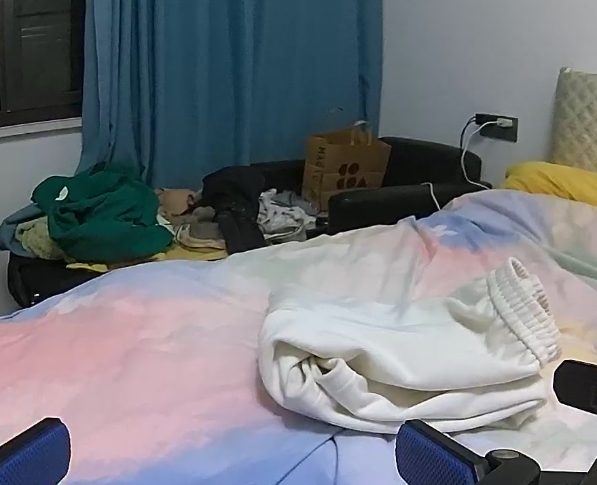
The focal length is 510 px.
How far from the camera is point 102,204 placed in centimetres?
151.4

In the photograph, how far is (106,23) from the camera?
164.5 cm

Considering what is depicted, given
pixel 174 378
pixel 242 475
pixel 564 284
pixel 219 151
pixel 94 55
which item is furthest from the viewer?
pixel 219 151

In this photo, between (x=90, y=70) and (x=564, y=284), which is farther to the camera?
(x=90, y=70)

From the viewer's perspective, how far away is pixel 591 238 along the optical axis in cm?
93.5

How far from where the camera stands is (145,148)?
6.192 ft

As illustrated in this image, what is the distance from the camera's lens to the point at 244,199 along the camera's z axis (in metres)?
1.657

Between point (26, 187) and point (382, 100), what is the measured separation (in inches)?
62.22

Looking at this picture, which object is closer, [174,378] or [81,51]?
[174,378]

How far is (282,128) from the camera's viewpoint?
2144mm

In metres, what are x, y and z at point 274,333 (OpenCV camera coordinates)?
(-0.023, 0.089, 0.496)

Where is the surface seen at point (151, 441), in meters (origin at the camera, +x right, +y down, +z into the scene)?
(-0.145, 0.197, 0.465)

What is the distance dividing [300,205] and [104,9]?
108.7cm

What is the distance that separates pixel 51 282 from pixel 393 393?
1166 mm

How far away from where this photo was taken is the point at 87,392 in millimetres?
521

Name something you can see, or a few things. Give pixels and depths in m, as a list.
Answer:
- pastel duvet [26, 373]: 0.537 m

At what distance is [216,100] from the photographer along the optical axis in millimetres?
1990

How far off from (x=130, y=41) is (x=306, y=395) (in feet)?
5.596
